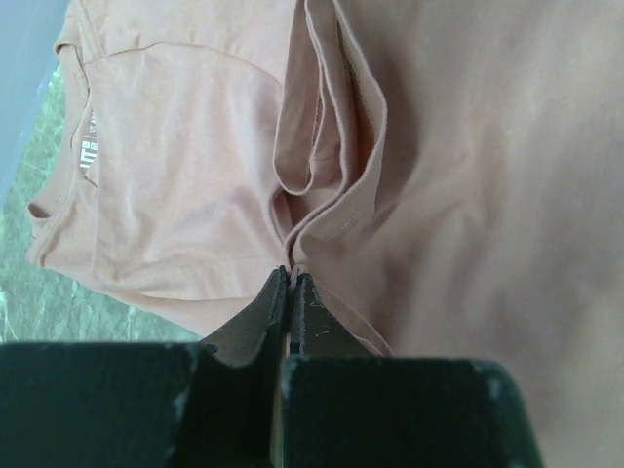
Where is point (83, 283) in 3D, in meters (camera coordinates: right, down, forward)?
(-0.180, 0.037, 0.299)

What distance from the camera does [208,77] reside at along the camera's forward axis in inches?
10.25

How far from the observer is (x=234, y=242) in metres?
0.25

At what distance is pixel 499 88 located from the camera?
0.17 metres

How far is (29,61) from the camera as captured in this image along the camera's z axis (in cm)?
31.3

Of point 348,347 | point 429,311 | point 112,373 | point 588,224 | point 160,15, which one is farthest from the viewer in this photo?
point 160,15

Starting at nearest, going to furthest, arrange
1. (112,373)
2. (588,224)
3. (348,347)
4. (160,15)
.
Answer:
1. (112,373)
2. (348,347)
3. (588,224)
4. (160,15)

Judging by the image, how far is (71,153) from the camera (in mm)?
315

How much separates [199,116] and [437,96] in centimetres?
16.0

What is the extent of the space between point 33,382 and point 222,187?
0.23 m

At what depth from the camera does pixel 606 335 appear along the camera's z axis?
0.16m

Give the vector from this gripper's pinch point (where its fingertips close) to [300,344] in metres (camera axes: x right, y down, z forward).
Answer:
(0.004, 0.005, -0.068)

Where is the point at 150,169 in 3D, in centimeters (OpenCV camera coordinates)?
(-11.8, -5.0, 28.0)

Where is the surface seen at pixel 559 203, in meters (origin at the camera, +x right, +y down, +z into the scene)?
(0.111, -0.015, 0.168)

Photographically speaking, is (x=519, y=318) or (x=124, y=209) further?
(x=124, y=209)

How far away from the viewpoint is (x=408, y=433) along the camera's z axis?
0.03 metres

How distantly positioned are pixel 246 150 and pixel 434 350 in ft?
0.52

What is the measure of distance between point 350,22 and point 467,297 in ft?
0.47

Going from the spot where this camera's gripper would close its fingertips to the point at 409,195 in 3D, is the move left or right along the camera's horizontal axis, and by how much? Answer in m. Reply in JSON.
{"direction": "right", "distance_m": 0.055}

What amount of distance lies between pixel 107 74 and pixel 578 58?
1.019 ft

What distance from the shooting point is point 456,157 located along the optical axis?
0.601 ft

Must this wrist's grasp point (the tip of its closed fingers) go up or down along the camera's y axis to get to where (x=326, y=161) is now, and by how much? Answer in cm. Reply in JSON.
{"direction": "up", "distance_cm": 5.3}

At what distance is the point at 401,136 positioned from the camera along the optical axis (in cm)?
18.6

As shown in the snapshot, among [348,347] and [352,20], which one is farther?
[352,20]

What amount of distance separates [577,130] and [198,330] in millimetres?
244

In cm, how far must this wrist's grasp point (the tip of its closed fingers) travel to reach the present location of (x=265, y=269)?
9.5
